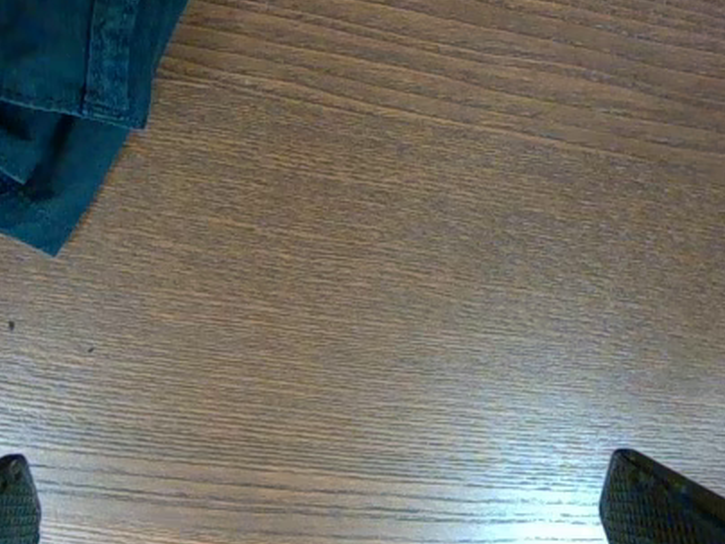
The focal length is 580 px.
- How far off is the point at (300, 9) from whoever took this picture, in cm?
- about 19.0 cm
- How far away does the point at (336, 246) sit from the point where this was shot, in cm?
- about 21.0 cm
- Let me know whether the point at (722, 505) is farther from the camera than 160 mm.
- no
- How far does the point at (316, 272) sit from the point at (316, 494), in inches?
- about 3.6 in
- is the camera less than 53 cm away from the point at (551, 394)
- yes
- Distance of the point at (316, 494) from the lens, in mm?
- about 232 mm
